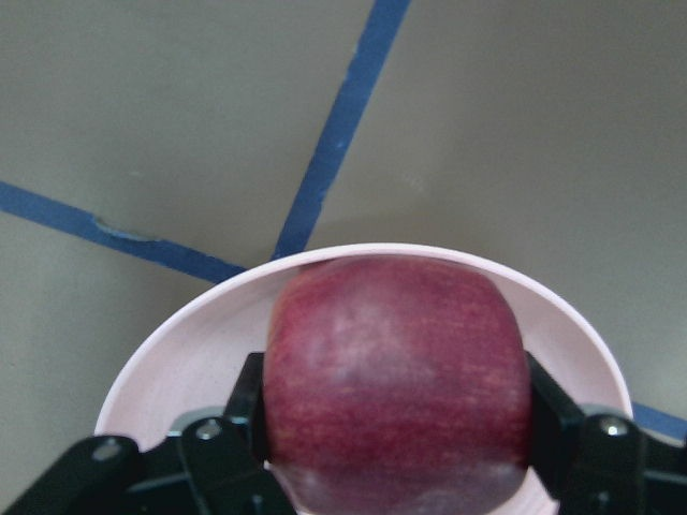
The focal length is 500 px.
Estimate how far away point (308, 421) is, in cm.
11.3
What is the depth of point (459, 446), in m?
0.112
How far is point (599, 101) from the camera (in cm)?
16.4
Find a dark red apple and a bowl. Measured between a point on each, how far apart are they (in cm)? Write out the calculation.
Dark red apple: at (397, 378), depth ~ 11.2 cm
Bowl: at (185, 369), depth ~ 17.5 cm
Offset in the image plane ~ 7.0 cm
Depth offset = 17.5 - 11.2 = 6.3 cm
Distance = sqrt(offset in the image plane**2 + depth offset**2) = sqrt(7.0**2 + 6.3**2) = 9.4 cm
